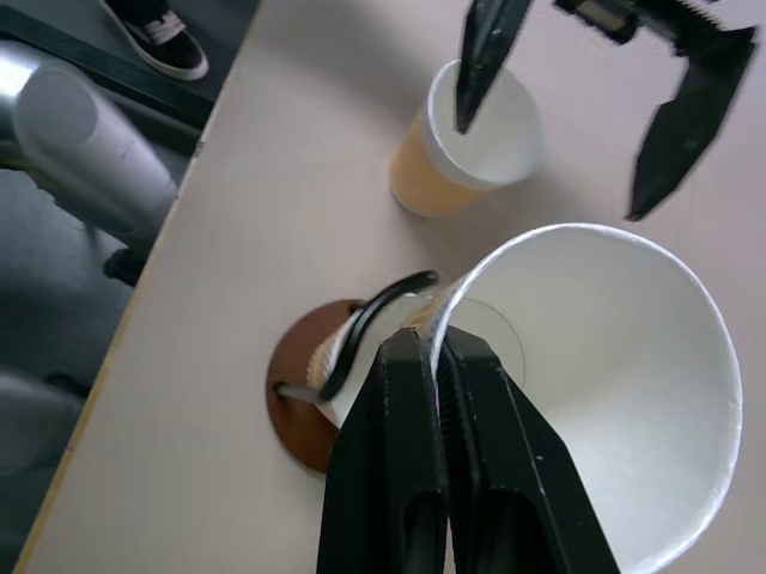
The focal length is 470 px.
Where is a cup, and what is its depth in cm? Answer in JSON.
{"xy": [443, 168], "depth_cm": 25.2}
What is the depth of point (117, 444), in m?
0.243
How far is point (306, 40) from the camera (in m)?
0.318
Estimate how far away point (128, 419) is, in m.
0.247
